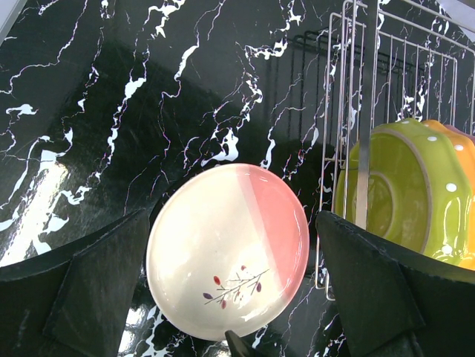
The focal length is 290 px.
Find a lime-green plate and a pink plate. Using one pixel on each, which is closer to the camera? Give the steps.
Lime-green plate: pixel (419, 190), depth ≈ 24.7 cm
Pink plate: pixel (228, 248), depth ≈ 34.5 cm
Compare the depths: 24.7 < 34.5
Closer: lime-green plate
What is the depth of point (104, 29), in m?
0.289
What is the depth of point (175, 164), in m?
0.323
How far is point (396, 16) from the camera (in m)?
0.461
